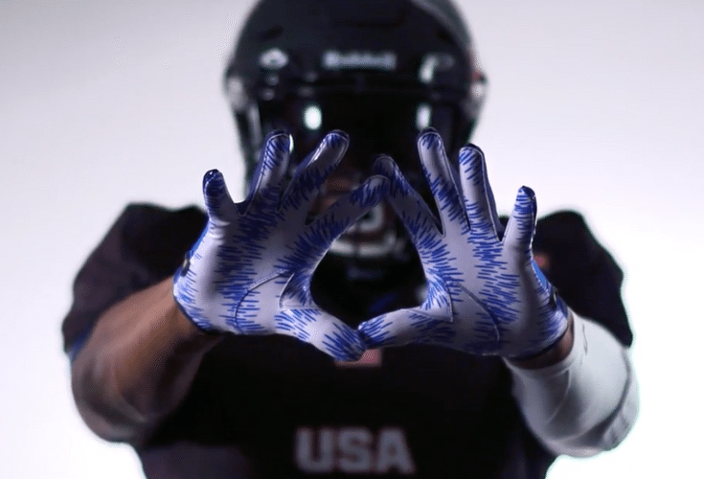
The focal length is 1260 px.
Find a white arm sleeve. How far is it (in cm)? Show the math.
Location: (581, 394)
Edge pixels: (547, 445), (616, 340)
Size in pixels = √((616 - 547)² + (445 - 340)²) = 126 px
Actual size ≈ 11.5 cm
Distance from the camera = focal length × actual size / size in pixels = 1260 × 11.5 / 126 = 115.0 cm
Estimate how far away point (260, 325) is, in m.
1.018
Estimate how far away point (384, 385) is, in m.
1.217
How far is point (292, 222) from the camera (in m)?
1.002
